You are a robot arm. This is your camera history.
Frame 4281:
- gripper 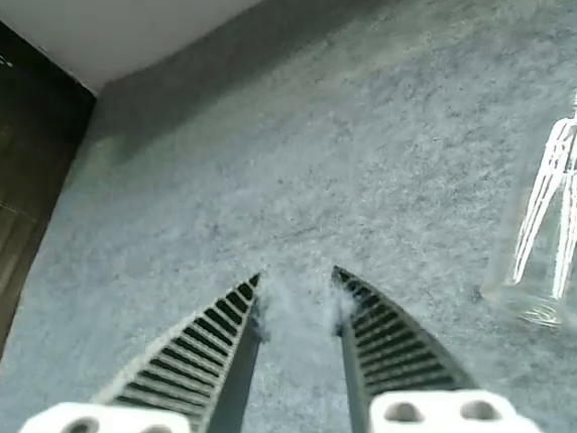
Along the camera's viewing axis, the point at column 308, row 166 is 32.8cm out.
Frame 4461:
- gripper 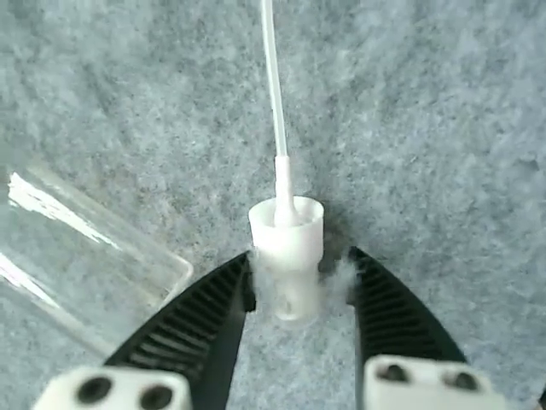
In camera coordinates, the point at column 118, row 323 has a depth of 17.3cm.
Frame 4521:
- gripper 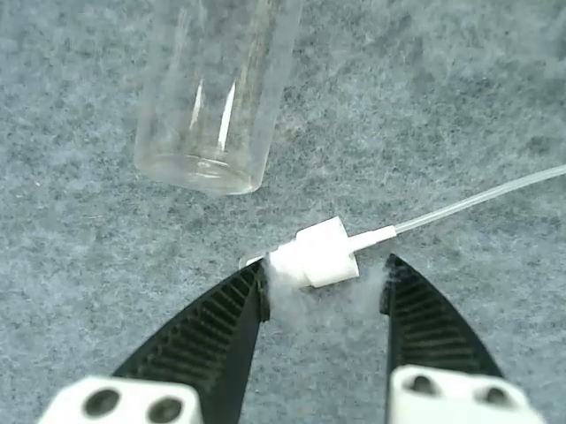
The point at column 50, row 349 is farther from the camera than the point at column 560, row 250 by 2.5cm.
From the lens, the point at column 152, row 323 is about 17.1cm away.
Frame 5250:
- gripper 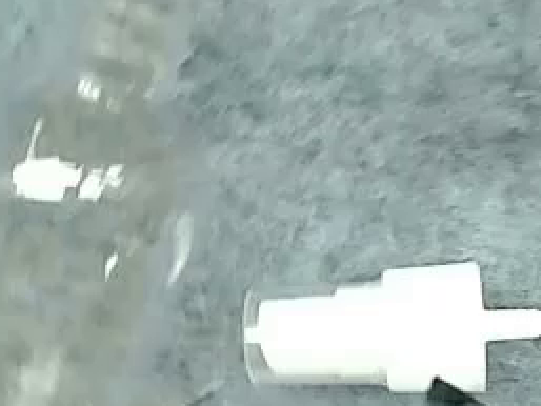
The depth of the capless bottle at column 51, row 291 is 18.1cm.
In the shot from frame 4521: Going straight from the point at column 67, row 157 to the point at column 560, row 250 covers 19.3cm.
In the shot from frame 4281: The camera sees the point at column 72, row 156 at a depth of 58.3cm.
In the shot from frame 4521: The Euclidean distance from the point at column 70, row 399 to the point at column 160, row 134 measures 10.1cm.
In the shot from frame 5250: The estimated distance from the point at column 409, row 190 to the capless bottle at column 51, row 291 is 7.0cm.
